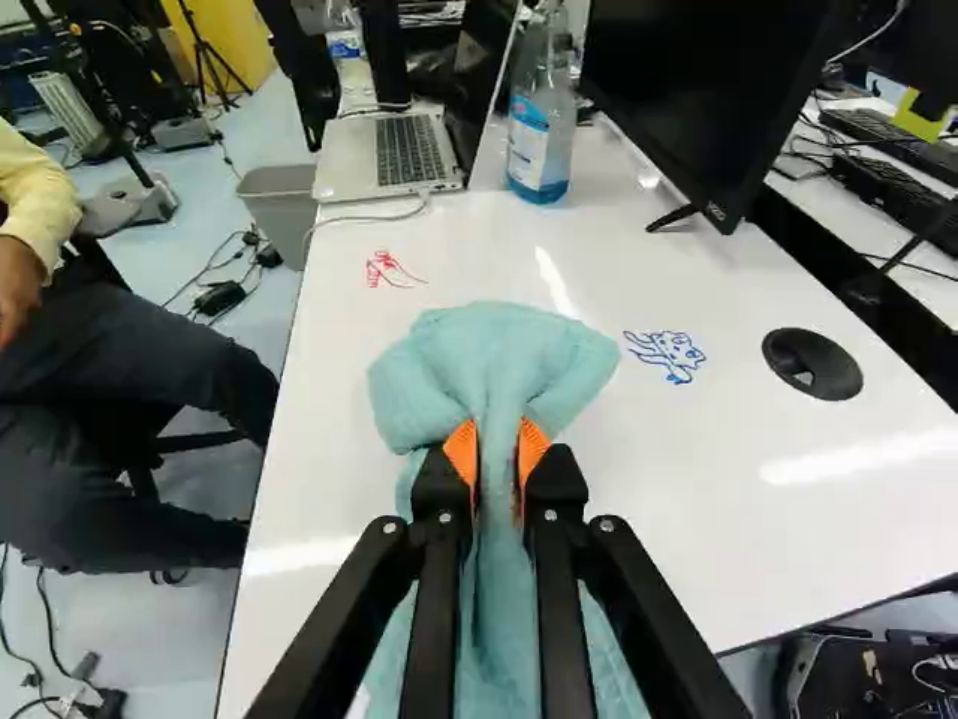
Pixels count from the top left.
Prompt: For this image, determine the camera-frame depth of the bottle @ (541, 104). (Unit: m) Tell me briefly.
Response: The bottle @ (541, 104) sits about 0.435 meters away.

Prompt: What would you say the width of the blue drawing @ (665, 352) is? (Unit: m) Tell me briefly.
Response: About 0.065 meters across.

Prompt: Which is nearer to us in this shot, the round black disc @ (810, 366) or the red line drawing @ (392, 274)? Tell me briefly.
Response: The round black disc is in front.

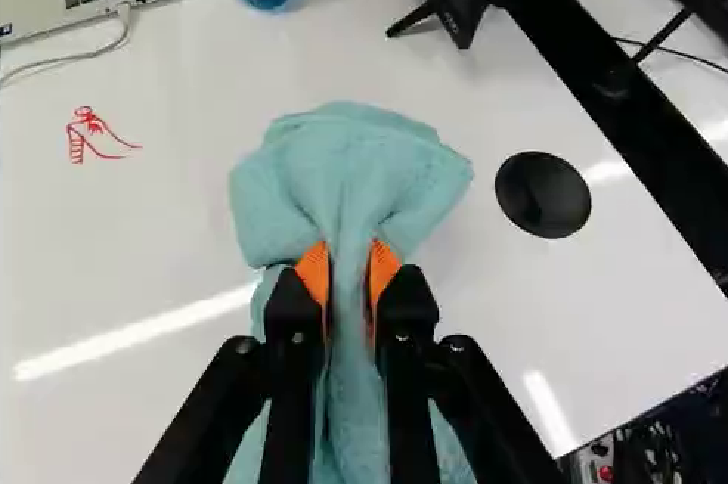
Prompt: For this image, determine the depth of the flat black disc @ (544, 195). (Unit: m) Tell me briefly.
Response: The flat black disc @ (544, 195) sits about 0.336 meters away.

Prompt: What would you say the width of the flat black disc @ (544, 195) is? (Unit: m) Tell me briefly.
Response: About 0.090 meters across.

